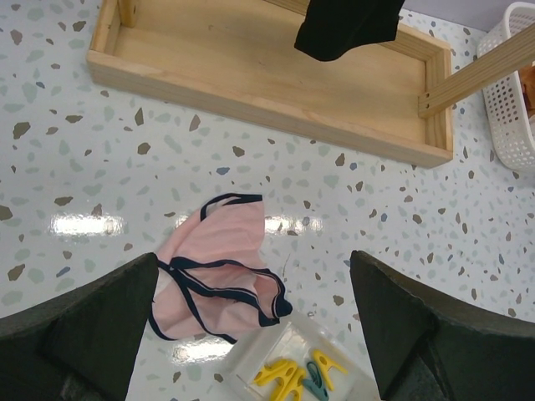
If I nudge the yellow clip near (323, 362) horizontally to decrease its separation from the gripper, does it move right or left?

Left.

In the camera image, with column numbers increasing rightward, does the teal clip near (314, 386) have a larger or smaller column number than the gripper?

Larger.

